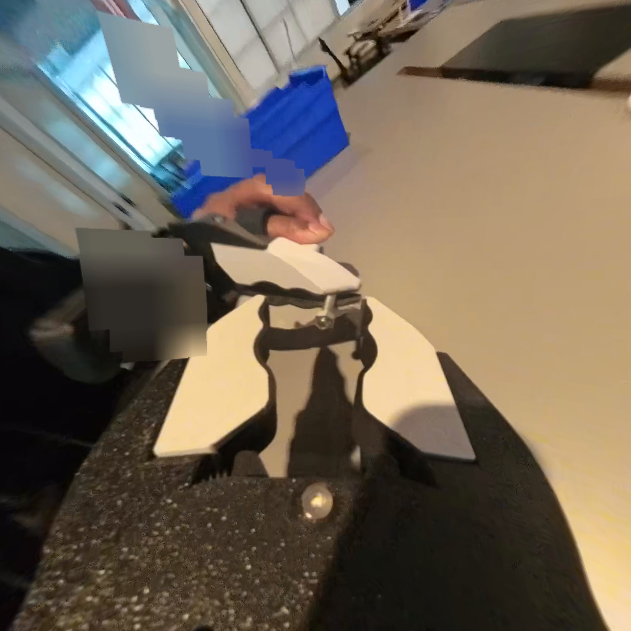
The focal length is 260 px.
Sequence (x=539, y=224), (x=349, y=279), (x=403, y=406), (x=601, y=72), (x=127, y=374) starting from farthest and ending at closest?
(x=127, y=374)
(x=601, y=72)
(x=539, y=224)
(x=349, y=279)
(x=403, y=406)

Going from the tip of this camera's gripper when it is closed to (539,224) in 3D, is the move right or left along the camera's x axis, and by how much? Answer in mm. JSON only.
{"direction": "right", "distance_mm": 149}

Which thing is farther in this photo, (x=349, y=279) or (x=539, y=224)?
(x=539, y=224)

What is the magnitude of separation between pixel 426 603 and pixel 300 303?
13.8 centimetres

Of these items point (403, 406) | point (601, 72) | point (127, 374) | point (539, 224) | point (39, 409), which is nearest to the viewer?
point (403, 406)

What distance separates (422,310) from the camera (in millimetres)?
186

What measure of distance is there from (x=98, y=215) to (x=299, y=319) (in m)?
3.417

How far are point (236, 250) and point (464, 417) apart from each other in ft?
0.457

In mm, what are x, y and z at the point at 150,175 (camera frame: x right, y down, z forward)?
(-2313, -1955, 3700)

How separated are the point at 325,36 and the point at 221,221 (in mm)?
6679

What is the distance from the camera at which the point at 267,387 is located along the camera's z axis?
0.075 meters

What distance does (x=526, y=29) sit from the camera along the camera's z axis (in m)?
0.329

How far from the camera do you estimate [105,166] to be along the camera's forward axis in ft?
10.094

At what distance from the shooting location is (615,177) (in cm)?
16.7

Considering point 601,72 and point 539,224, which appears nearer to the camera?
point 539,224

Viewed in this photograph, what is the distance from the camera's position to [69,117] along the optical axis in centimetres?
299.6

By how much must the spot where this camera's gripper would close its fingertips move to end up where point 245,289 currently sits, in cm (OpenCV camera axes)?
(-4.8, -0.8, 4.2)

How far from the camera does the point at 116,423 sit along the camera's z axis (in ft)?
0.215

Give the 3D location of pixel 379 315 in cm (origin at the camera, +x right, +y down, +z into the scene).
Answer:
(2.6, 0.0, 10.8)

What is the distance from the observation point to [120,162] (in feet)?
11.149

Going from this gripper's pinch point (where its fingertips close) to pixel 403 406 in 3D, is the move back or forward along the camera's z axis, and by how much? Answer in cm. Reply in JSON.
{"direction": "back", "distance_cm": 7.2}

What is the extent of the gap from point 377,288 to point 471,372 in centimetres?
9.7

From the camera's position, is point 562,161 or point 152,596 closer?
point 152,596

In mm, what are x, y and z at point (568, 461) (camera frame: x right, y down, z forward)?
(106, 61, 111)

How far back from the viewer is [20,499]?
228 millimetres

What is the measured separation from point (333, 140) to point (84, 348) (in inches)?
16.58

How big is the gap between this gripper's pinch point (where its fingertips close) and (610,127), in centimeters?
24.8
